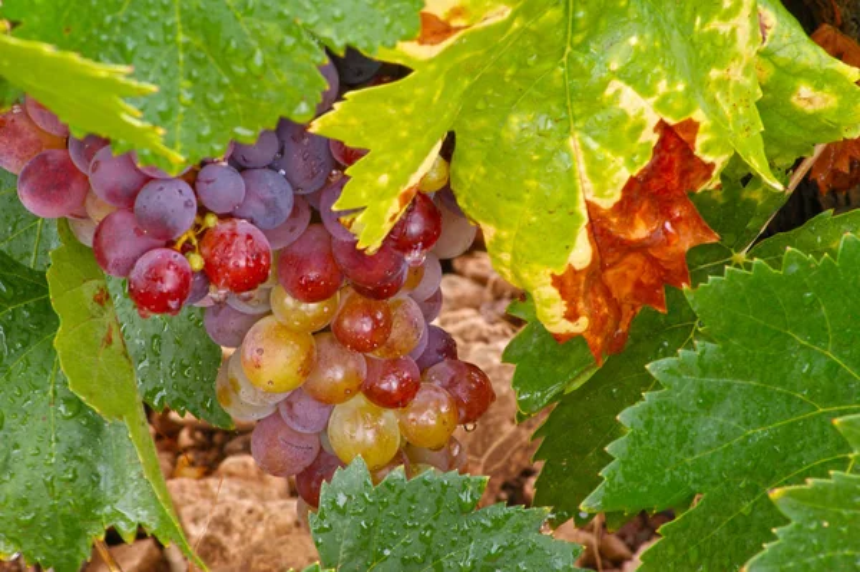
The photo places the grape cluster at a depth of thirty-nine centimetres.
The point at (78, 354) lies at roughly thirty-eight centimetres from the camera.
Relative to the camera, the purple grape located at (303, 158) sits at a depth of thirty-seven centimetres.
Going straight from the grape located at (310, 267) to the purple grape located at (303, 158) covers three centimetres.
